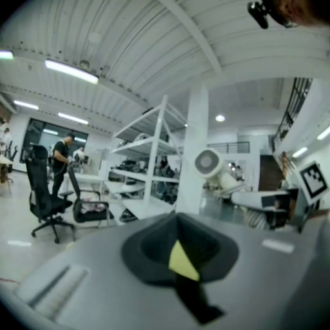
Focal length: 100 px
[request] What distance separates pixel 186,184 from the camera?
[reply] 114 centimetres.
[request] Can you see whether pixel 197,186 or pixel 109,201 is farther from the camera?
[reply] Pixel 109,201.
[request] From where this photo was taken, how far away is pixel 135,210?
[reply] 108 centimetres.
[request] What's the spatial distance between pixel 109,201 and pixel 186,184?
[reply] 230 centimetres.
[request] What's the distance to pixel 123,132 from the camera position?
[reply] 204 centimetres.
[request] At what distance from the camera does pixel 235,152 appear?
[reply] 540 centimetres.
